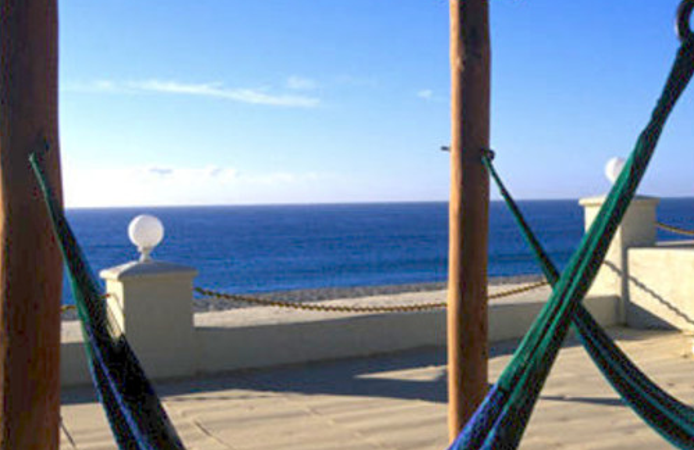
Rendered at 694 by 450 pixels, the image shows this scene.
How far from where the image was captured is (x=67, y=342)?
5783 mm

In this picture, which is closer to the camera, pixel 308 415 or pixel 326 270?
pixel 308 415

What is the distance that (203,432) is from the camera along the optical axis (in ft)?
15.3

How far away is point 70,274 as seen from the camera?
2510 mm

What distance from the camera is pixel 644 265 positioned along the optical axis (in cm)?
785

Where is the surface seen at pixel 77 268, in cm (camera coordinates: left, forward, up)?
(78, 247, -13)

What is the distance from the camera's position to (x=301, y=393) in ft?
18.3

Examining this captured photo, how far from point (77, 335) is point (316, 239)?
7024 centimetres

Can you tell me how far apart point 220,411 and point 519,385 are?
3.70 meters

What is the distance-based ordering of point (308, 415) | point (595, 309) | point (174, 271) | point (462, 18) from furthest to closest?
point (595, 309)
point (174, 271)
point (308, 415)
point (462, 18)

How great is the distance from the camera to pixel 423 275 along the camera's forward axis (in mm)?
46109

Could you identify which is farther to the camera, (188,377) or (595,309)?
(595,309)

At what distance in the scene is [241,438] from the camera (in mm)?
4546

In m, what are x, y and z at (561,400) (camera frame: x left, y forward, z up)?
(-1.33, 5.24, -1.09)

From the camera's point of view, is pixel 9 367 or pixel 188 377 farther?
pixel 188 377

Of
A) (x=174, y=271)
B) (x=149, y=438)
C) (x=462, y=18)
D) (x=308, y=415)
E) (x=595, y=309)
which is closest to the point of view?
(x=149, y=438)

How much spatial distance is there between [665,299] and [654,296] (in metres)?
0.13

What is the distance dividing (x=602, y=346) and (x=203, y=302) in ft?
64.6

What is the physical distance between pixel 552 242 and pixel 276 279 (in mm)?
28548

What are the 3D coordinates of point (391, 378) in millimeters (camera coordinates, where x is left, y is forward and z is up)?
(-315, 5988, -1084)

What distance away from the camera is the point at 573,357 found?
21.5 ft

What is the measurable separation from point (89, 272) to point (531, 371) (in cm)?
148

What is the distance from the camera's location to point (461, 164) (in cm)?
346
